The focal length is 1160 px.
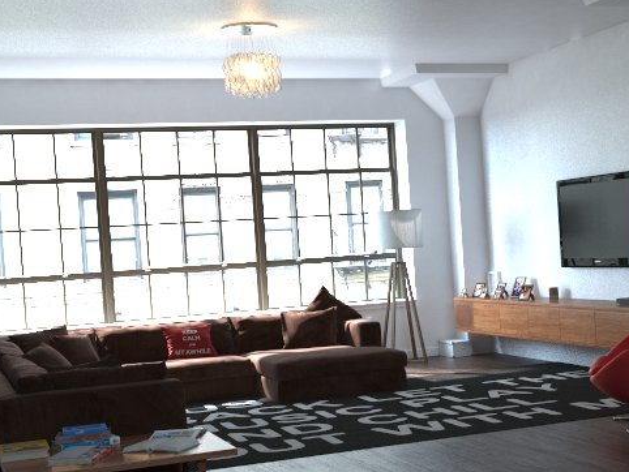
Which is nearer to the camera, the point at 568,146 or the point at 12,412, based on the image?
the point at 12,412

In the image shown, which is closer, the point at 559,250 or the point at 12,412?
the point at 12,412

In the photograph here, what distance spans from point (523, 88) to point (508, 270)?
191 cm

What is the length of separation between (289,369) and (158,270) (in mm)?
2887

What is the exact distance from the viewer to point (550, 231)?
11.0 metres

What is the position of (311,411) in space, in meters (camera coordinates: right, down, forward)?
(-0.02, 1.35, 8.90)

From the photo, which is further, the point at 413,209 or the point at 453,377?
the point at 413,209

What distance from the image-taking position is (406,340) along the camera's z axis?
12.3m

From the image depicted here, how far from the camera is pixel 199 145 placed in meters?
12.1

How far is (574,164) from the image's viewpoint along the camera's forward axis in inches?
413

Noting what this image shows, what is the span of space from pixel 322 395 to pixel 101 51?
3399 millimetres

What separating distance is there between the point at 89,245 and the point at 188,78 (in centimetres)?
191

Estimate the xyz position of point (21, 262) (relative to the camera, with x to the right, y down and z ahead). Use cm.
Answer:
(-279, 26, 1152)

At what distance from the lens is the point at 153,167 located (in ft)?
39.3

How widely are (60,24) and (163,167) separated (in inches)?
134

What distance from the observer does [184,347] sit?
10.4 metres

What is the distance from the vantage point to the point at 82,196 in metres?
11.7

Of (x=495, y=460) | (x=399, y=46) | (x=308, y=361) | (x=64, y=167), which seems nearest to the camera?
(x=495, y=460)

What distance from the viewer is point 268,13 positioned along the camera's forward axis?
28.3ft

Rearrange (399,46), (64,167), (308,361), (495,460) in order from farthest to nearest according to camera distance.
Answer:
(64,167) → (399,46) → (308,361) → (495,460)

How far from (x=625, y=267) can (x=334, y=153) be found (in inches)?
154

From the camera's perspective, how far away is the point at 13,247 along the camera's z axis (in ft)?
37.8

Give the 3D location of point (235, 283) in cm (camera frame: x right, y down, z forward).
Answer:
(-81, 50, 1219)
